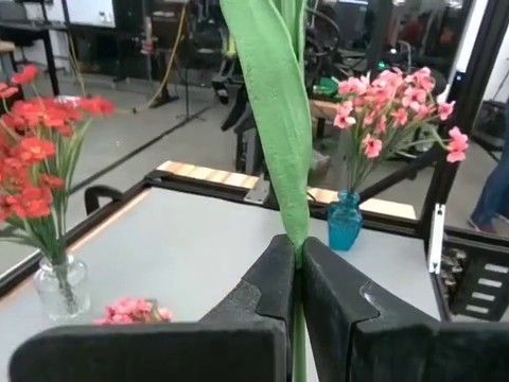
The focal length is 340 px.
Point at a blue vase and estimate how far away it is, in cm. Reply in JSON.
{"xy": [345, 218], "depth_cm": 71.7}
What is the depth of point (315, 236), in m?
0.790
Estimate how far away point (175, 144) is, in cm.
356.6
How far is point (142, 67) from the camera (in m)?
4.847
